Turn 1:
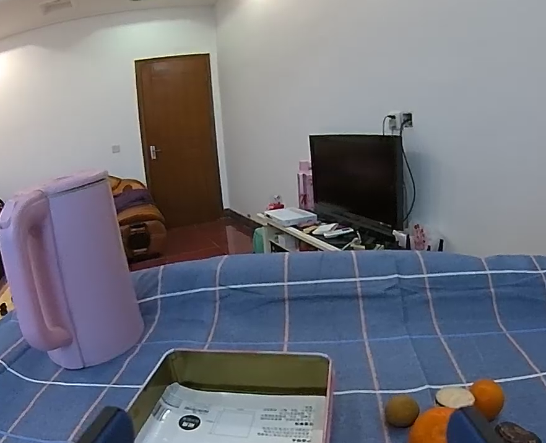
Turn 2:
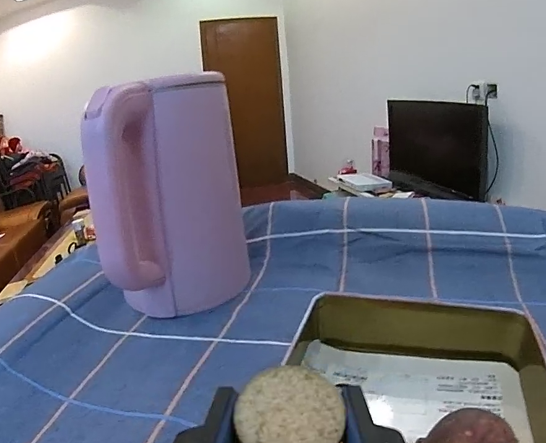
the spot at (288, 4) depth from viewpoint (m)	3.88
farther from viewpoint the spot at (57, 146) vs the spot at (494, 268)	spot at (57, 146)
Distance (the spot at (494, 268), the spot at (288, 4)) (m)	4.39
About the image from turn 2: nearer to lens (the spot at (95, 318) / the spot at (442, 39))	spot at (95, 318)
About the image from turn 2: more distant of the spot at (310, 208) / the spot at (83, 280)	spot at (310, 208)
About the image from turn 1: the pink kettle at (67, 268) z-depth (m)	0.36
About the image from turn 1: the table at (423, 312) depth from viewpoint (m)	0.42
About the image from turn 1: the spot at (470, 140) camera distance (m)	1.38
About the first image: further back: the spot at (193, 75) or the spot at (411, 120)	spot at (193, 75)
